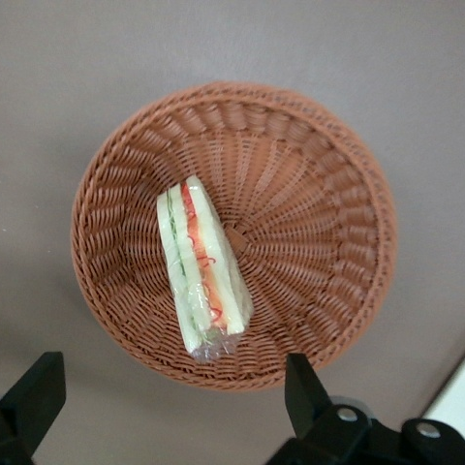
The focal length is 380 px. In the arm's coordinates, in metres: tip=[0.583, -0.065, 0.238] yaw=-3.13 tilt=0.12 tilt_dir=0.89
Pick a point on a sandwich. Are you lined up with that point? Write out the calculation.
Sandwich: at (201, 266)
Going straight down, the gripper lands at: (204, 253)
Gap right in the picture ≈ -0.002 m
Gap up in the picture ≈ -0.009 m
Picture right, in the arm's axes = (cos(yaw), sin(yaw)) = (cos(-3.13), sin(-3.13)) = (-1.000, -0.012)
Picture up, in the arm's axes = (-sin(yaw), cos(yaw)) = (0.012, -1.000)
Move = gap right × picture right + gap up × picture up = -0.002 × (-1.000, -0.012) + (-0.009) × (0.012, -1.000) = (0.002, 0.009) m
New position = tip + move = (0.583, -0.065) + (0.002, 0.009) = (0.585, -0.056) m
Length of the move = √(0.002² + 0.009²) = 0.009 m
Lined up (within 0.02 m)? 0.009 < 0.02, so yes
